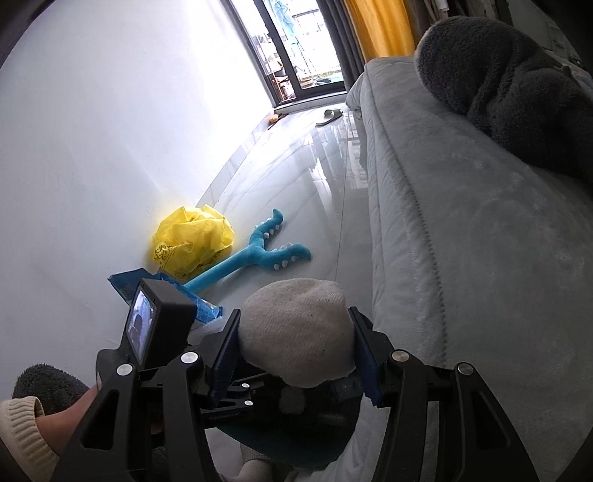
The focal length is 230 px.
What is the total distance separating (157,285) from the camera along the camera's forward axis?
0.536 feet

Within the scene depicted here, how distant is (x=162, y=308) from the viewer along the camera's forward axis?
5.00 inches

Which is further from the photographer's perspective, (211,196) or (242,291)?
(211,196)

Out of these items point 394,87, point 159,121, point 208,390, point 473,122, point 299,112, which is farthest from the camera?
point 299,112

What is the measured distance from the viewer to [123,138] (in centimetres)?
67.4

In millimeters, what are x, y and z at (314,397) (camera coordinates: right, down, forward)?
(41, 351, 435)

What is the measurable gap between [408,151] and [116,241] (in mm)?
916

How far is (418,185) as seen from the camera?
0.598 feet

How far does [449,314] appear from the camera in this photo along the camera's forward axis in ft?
0.34

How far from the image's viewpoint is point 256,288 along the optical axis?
727mm

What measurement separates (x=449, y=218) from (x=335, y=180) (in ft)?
2.83

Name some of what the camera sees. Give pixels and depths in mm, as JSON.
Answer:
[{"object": "white balled sock", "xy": [295, 333], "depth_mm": 91}]

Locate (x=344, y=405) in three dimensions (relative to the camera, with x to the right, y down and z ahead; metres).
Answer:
(0.105, 0.355, 0.403)

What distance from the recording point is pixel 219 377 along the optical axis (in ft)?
0.23

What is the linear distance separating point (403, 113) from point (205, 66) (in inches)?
56.67

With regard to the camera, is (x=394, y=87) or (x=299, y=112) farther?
(x=299, y=112)

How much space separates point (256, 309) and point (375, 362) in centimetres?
6.0

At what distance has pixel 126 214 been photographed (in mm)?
716
